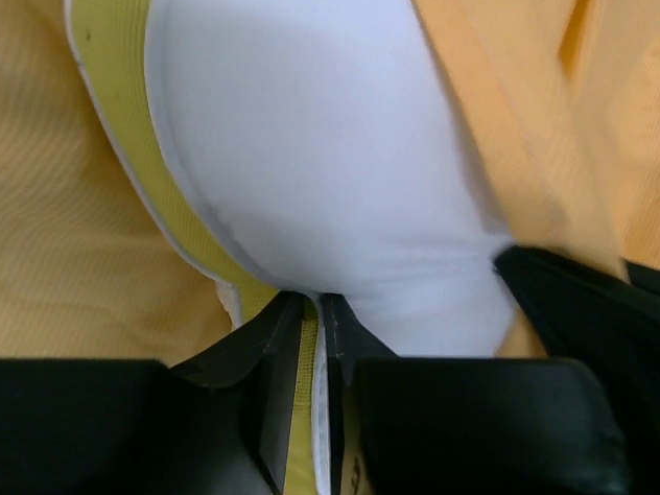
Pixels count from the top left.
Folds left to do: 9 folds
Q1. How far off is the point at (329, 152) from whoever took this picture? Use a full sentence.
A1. The distance from the camera to the point at (329, 152) is 11.2 cm.

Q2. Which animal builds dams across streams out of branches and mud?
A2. The beaver

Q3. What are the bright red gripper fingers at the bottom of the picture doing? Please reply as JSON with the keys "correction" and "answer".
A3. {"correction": "The gripper fingers are black, not red.", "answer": "They are at the yellow-green strip with the white edge."}

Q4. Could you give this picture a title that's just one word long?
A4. Grasp

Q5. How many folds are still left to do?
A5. 9 folds

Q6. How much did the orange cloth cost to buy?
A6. I can't tell its price from a photo.

